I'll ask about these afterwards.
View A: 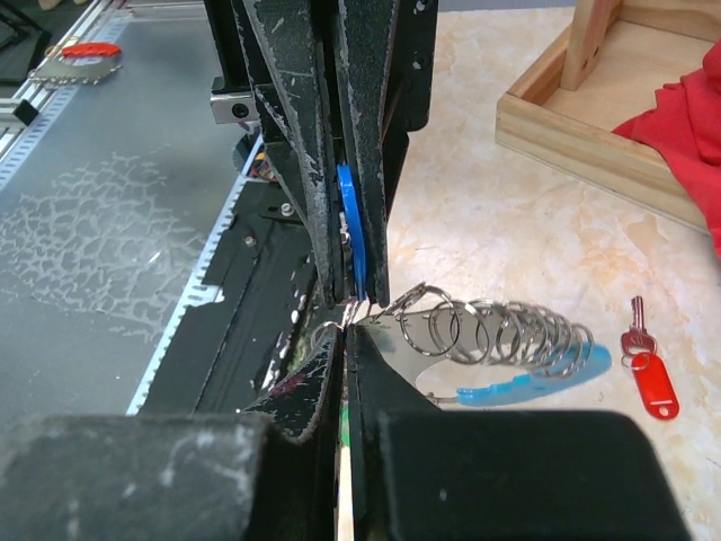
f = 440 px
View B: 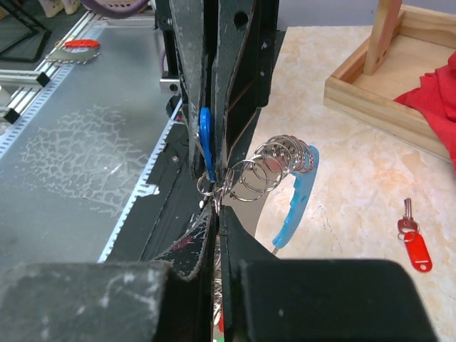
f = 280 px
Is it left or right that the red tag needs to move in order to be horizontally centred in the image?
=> left
